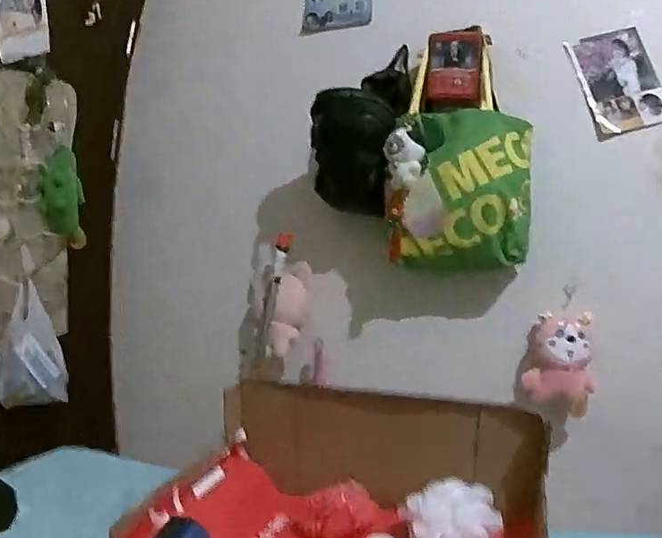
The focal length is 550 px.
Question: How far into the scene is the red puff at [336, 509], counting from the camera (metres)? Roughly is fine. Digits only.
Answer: 0.49

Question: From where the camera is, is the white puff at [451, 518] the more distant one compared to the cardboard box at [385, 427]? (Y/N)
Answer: N

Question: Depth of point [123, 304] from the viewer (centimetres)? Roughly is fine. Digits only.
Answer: 174

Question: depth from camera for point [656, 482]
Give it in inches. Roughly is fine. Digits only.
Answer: 46

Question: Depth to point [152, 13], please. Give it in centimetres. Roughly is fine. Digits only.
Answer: 171

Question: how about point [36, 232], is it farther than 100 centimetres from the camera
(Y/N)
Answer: Y

